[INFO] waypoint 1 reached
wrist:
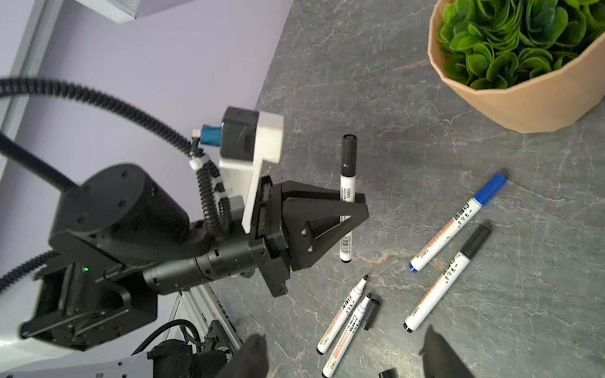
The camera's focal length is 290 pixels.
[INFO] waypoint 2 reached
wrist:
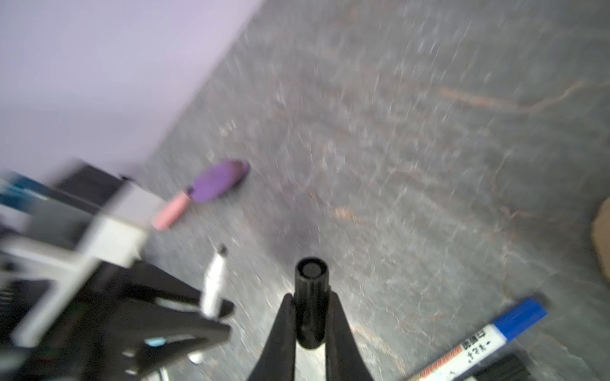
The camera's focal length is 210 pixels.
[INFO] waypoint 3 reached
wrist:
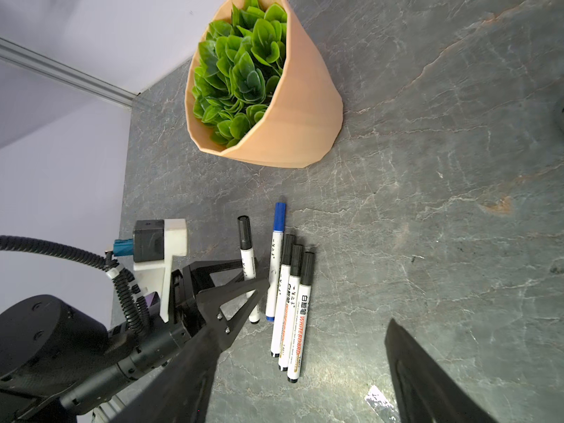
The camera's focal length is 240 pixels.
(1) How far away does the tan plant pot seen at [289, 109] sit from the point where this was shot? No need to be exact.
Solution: 7 in
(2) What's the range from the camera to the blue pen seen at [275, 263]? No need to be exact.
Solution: 12 in
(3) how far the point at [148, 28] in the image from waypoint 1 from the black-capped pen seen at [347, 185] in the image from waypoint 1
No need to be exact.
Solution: 23 in
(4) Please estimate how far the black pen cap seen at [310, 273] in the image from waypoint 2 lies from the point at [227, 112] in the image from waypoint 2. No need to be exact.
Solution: 15 in
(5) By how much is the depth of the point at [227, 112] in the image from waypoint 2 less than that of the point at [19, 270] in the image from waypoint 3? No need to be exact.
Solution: 7 in
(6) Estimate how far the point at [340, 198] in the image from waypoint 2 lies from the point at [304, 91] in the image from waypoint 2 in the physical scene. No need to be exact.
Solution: 7 in
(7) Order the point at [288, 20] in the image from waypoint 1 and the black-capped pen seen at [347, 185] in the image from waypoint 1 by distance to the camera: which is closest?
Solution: the black-capped pen seen at [347, 185] in the image from waypoint 1
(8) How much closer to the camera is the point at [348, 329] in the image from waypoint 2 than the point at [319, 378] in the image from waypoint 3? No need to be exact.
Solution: 8 in
